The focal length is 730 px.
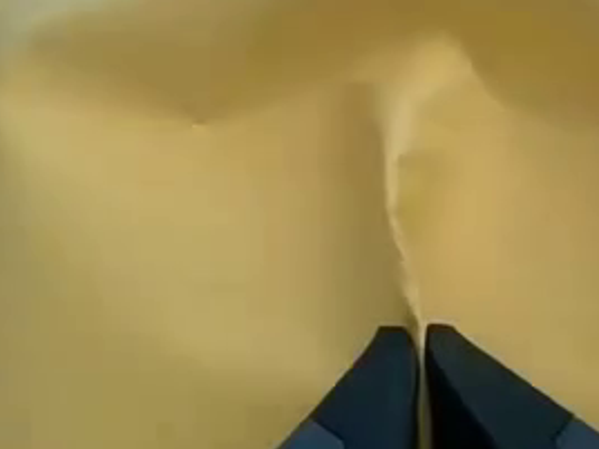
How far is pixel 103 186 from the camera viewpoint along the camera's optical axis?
146mm

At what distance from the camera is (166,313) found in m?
0.14

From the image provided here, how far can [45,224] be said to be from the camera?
0.14 metres

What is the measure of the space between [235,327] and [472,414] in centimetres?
6.5

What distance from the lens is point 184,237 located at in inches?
5.57

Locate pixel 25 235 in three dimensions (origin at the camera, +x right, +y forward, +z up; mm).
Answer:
(-53, 146, -2)

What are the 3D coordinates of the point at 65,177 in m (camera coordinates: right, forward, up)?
(-0.045, 0.146, 0.009)

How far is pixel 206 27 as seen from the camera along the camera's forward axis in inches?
5.68

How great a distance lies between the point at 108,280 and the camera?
140 millimetres

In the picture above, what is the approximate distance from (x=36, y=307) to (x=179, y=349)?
0.03 metres

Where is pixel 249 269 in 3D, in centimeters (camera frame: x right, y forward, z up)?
(-0.9, 13.7, -0.8)

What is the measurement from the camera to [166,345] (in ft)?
0.44

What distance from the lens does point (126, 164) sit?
0.484ft

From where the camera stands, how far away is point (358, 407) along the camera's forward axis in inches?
2.97
